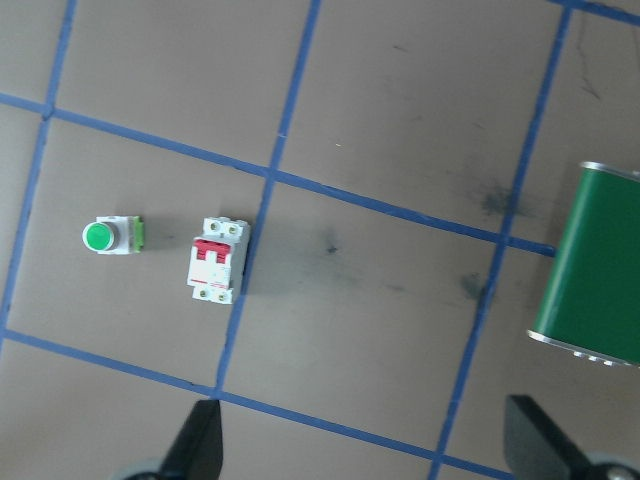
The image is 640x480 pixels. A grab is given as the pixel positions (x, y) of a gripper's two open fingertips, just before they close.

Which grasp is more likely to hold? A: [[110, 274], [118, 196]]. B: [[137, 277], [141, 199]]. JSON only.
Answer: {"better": "A", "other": "slips"}

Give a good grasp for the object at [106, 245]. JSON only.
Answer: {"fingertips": [[110, 206], [118, 264]]}

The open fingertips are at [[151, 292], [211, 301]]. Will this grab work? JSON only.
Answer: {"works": false, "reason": "finger_hits_object"}

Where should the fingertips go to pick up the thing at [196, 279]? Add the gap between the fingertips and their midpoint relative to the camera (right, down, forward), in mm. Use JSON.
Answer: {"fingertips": [[189, 253], [250, 262]], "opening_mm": 59, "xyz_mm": [-102, 20, 445]}

